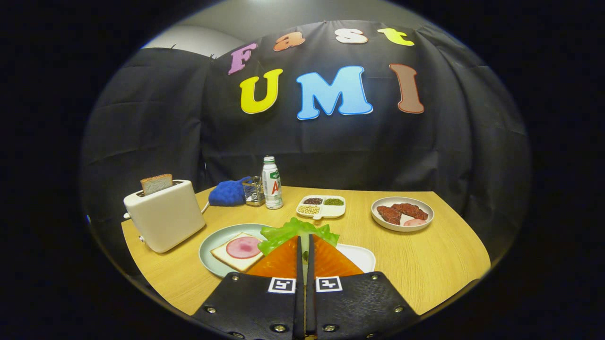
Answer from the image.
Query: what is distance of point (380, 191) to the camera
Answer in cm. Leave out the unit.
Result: 63.5
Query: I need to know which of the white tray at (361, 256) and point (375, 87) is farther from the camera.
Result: point (375, 87)
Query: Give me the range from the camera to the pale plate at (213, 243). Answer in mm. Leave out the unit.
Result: 290
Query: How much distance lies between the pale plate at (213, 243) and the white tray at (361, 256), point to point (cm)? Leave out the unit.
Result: 34.1
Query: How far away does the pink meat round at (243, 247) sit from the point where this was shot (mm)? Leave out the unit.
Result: 290
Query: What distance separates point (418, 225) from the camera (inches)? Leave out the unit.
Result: 13.0
